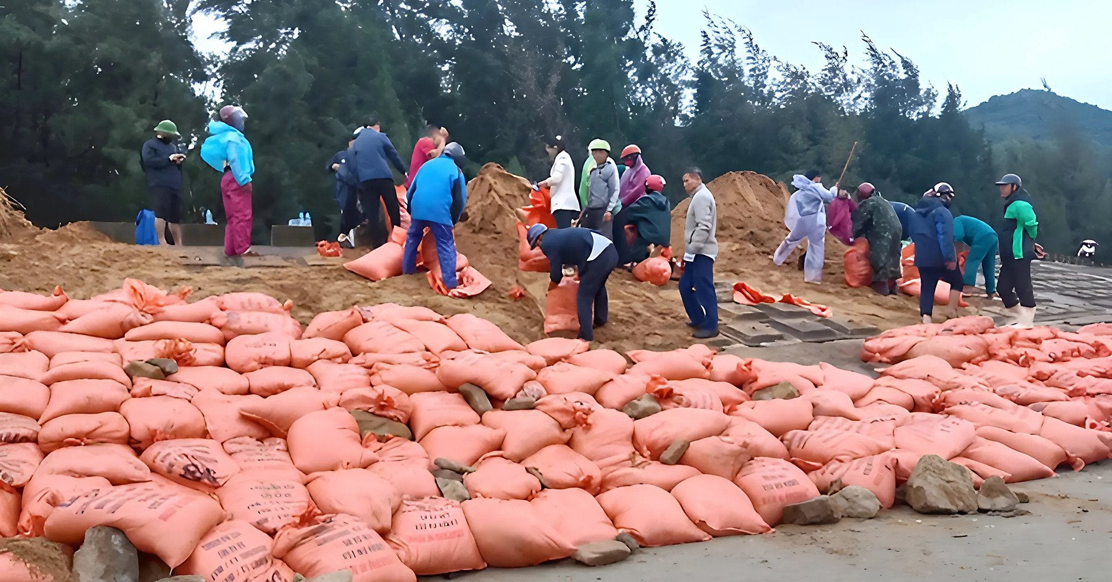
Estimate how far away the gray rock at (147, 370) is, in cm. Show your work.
Endpoints: (123, 369), (164, 373)
Physical span ≈ 16.1 cm
Apparent span = √((164 − 123)² + (373 − 369)²) = 41 px
Focal length ≈ 830 px
Distance from the camera = focal length × physical span / apparent span = 830 × 16.1 / 41 = 325.9 cm
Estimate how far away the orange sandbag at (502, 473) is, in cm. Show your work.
Endpoints: (463, 478), (541, 485)
Physical span ≈ 27.0 cm
Apparent span = √((541 − 463)² + (485 − 478)²) = 78 px
Distance from the camera = focal length × physical span / apparent span = 830 × 27.0 / 78 = 287.3 cm
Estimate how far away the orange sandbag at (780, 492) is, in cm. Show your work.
Endpoints: (740, 469), (780, 522)
Physical span ≈ 24.1 cm
Apparent span = √((780 − 740)² + (522 − 469)²) = 66 px
Distance from the camera = focal length × physical span / apparent span = 830 × 24.1 / 66 = 303.1 cm
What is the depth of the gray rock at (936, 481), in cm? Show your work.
Endpoints: (905, 491), (976, 492)
Physical span ≈ 26.0 cm
Apparent span = √((976 − 905)² + (492 − 491)²) = 71 px
Distance from the camera = focal length × physical span / apparent span = 830 × 26.0 / 71 = 303.9 cm
